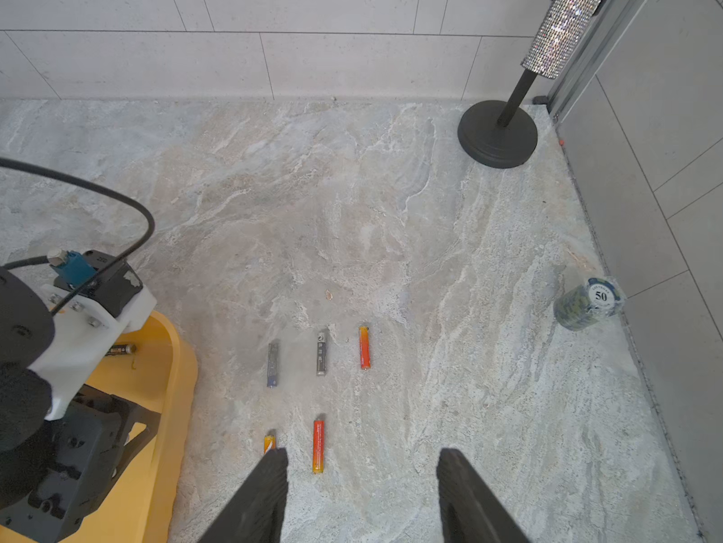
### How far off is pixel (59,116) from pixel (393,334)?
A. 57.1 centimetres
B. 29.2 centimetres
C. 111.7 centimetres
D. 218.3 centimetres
A. 57.1 centimetres

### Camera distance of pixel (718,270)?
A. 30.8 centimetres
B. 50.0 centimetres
A. 30.8 centimetres

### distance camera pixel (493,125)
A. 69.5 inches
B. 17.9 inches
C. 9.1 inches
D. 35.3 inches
B. 17.9 inches

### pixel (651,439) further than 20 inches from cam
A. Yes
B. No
B. No

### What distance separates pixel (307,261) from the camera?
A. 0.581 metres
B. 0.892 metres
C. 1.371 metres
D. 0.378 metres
D. 0.378 metres

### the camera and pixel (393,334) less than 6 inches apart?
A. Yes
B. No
B. No

